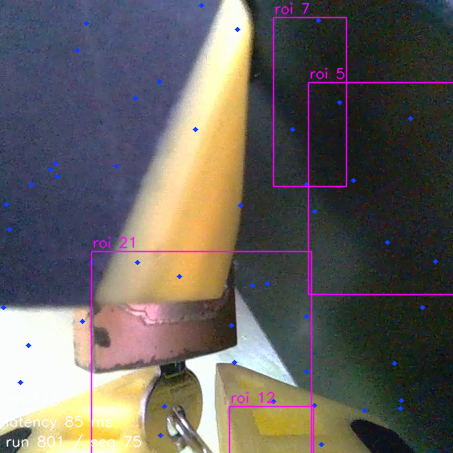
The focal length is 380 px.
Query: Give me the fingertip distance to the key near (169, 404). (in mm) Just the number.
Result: 28
